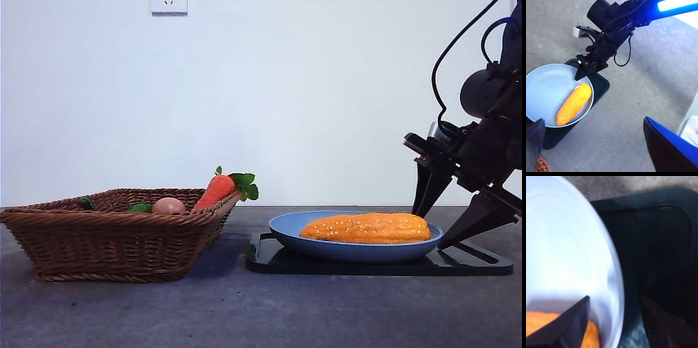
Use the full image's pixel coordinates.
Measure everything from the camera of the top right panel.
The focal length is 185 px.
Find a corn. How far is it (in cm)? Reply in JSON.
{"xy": [575, 103], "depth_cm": 48.6}
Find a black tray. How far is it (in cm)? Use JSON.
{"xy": [602, 84], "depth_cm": 58.3}
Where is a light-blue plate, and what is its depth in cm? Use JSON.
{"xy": [543, 90], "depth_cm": 53.9}
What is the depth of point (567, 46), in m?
0.664
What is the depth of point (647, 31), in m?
0.783
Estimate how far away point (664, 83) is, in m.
0.624
